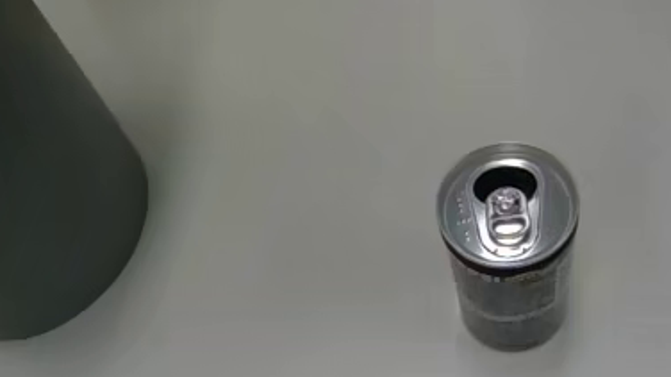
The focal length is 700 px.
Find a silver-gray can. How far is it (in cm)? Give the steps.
Location: (511, 233)
Opposite edges: (448, 246), (571, 246)
Apparent span = 571 − 448 = 123 px
Real span ≈ 4.5 cm
Depth = focal length × real span / apparent span = 700 × 4.5 / 123 = 25.6 cm
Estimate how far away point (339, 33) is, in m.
0.442
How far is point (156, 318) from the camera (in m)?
0.392
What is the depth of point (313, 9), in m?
0.454
